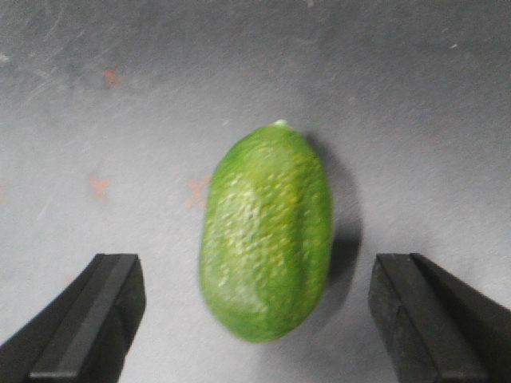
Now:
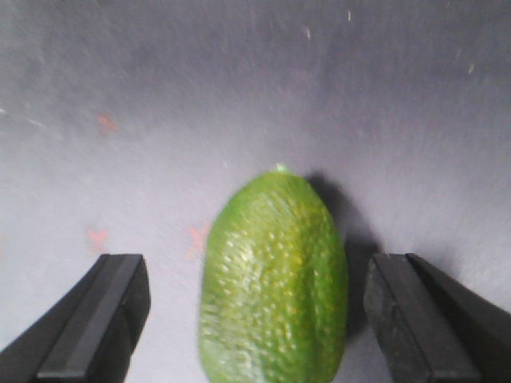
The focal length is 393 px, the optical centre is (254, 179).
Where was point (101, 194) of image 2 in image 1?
[102, 144]
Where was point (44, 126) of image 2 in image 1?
[47, 76]
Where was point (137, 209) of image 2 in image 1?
[138, 160]
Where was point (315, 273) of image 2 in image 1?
[307, 211]
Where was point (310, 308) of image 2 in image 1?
[301, 241]
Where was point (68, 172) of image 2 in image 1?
[70, 122]
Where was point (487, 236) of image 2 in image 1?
[456, 192]
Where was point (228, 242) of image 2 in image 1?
[231, 181]
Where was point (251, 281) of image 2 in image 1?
[251, 215]
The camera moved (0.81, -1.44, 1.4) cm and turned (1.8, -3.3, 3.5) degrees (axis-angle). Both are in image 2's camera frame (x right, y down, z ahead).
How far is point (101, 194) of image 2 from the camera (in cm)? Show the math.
Match in image 1: (102, 144)
Lens distortion: small
With the camera's turn undone = (102, 144) rotated by (-1.8, 3.3, -3.5) degrees = (126, 165)
Shift in y = 165 - 194 = -29 px
Pixels from centre = 165 - 179 = -14 px
Depth = (focal length * move down - pixels from centre * move ahead) / shift = (393 * (-1.44) - (-14) * 1.4) / (-29) = (-565.92 - (-19.6)) / (-29) = -546.32 / (-29) = 18.8 cm
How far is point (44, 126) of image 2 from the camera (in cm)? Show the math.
Match in image 1: (47, 76)
Lens distortion: small
With the camera's turn undone = (47, 76) rotated by (-1.8, 3.3, -3.5) degrees = (71, 103)
Shift in x = 71 - 44 = 27 px
Pixels from centre = 71 - 254 = -183 px
Depth = (focal length * move right - pixels from centre * move ahead) / shift = (393 * 0.81 - (-183) * 1.4) / 27 = (318.33 - (-256.2)) / 27 = 574.53 / 27 = 21.3 cm
